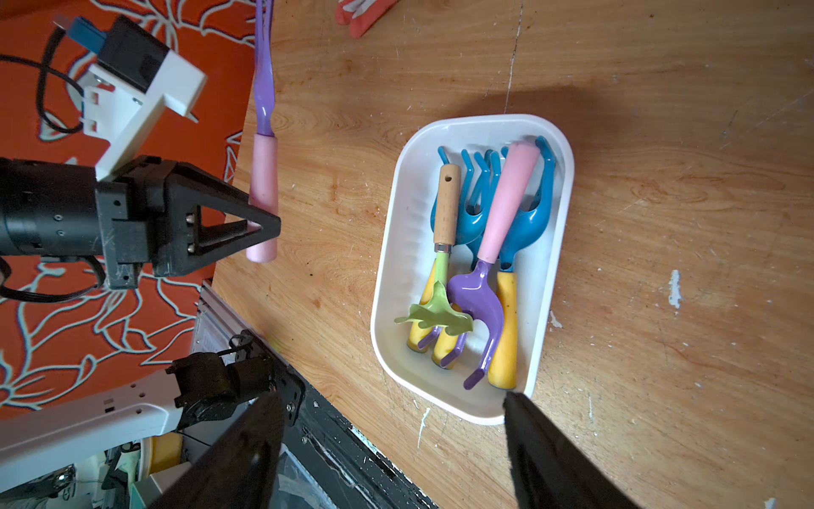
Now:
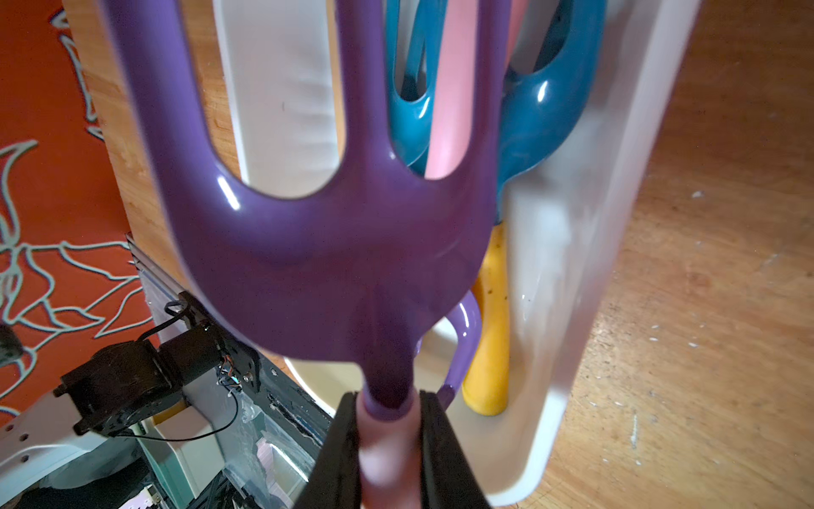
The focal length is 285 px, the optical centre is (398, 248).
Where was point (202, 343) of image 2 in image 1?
[260, 370]
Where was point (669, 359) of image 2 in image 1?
[601, 356]
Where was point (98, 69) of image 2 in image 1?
[250, 169]
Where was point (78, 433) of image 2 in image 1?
[176, 405]
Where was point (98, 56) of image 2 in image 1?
hidden
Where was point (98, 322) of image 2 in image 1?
[150, 350]
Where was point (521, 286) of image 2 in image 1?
[523, 315]
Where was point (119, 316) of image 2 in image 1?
[166, 350]
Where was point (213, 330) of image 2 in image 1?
[269, 362]
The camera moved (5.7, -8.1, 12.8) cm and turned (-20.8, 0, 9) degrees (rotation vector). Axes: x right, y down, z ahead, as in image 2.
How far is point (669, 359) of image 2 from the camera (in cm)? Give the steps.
Match in image 1: (601, 356)
Lens distortion: small
With the camera's turn undone = (601, 356) rotated by (20.8, 0, -9) degrees = (597, 217)
Parallax in y = 217 - 359 = -142 px
Pixels from centre = 217 - 248 = -31 px
Depth = (focal length * move down - pixels from centre * move ahead) / parallax = (285 * (-8.1) - (-31) * 12.8) / (-142) = (-2308.5 - (-396.8)) / (-142) = -1911.7 / (-142) = 13.5 cm
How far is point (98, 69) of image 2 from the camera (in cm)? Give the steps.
Match in image 1: (250, 169)
Lens distortion: small, but non-square pixels can throw off triangulation
Depth by eye ~ 38.0 cm
